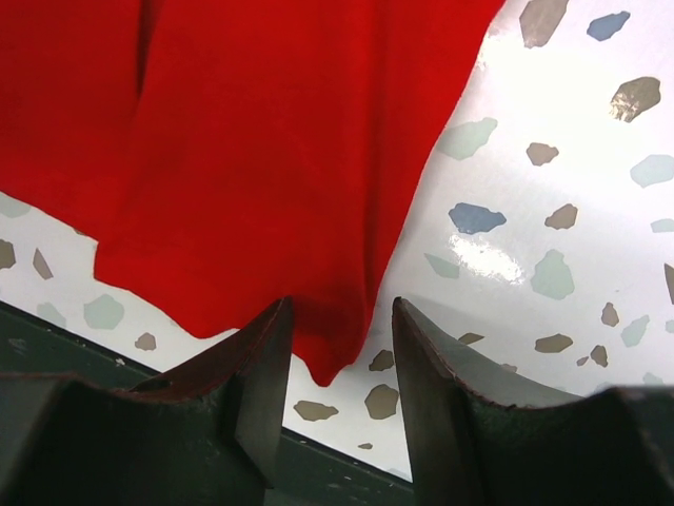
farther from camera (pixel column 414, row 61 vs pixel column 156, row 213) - pixel column 156, row 213
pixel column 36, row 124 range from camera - 5.8 inches
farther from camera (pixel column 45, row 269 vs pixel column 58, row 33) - pixel column 45, row 269
